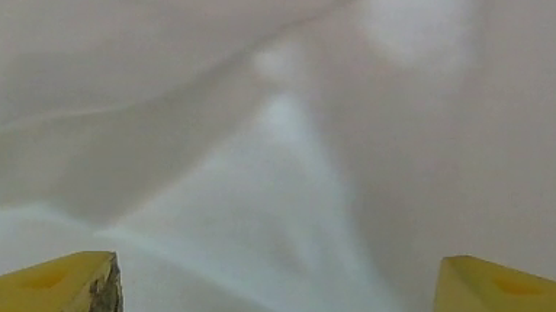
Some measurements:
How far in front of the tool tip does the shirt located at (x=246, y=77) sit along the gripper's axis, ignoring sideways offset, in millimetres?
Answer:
64 millimetres
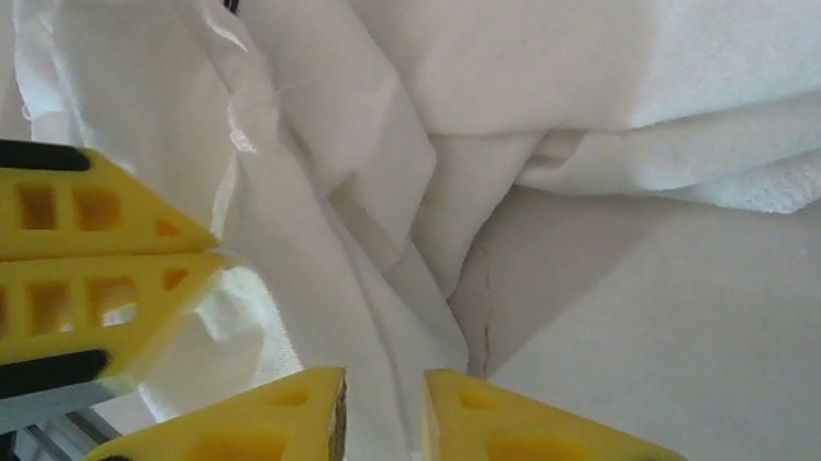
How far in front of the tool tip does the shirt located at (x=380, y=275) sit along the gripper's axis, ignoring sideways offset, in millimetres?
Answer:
61 millimetres
